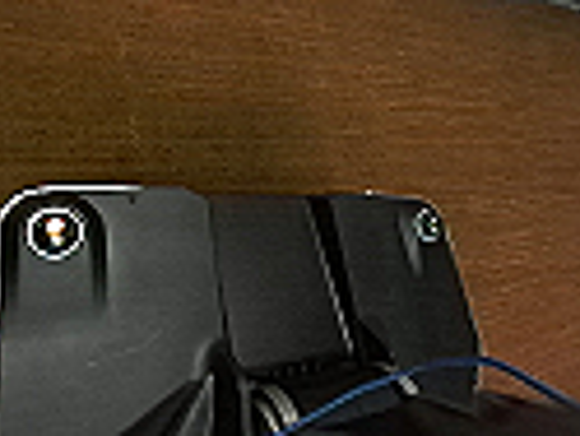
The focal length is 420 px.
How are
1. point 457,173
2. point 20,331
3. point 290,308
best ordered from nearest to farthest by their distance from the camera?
point 20,331
point 290,308
point 457,173

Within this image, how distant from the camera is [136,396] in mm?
431

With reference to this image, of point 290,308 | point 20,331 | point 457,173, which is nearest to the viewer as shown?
point 20,331

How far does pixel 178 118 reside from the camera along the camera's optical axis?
2.601ft

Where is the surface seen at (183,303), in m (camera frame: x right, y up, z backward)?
(-0.123, -0.099, -0.480)

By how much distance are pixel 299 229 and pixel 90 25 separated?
23.95 inches

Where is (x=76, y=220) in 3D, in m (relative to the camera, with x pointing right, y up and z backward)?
(-0.232, -0.002, -0.446)

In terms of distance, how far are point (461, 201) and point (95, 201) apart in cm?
90.2

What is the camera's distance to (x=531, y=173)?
3.677 feet

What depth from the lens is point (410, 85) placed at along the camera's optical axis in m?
1.083

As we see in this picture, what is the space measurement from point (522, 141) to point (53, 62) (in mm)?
1193

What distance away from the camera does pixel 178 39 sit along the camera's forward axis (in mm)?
885

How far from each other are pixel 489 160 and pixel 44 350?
1053 mm

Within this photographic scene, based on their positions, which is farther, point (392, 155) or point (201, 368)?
point (392, 155)

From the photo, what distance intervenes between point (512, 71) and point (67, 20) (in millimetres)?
1198

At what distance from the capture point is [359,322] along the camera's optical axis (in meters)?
0.579

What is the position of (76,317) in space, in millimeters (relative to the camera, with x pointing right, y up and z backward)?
(-224, -105, -431)

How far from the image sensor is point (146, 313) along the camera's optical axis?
46.0cm

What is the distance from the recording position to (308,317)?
581 millimetres

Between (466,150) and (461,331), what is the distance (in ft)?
1.945

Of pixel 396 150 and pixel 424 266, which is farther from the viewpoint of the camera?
pixel 396 150

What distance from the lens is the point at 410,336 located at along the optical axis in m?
0.610

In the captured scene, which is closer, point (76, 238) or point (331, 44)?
point (76, 238)
